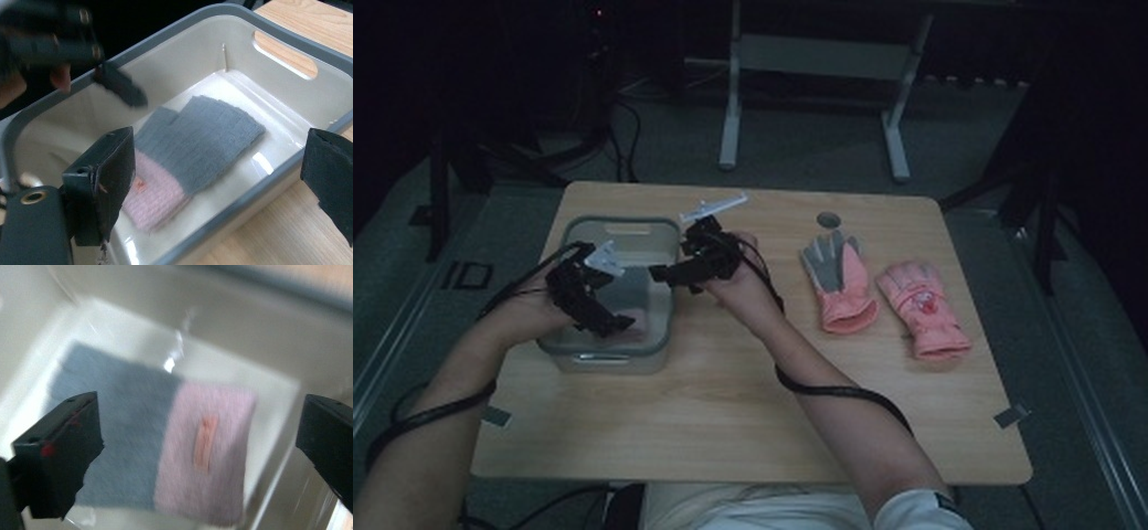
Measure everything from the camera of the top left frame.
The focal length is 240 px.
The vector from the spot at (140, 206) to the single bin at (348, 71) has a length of 193 mm.
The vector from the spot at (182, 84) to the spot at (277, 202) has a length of 181 mm.
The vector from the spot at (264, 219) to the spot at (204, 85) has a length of 180 mm.
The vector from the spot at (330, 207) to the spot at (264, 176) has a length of 150 mm.
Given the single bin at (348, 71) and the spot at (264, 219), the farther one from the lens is the spot at (264, 219).
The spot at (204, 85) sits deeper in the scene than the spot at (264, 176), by 90 mm.
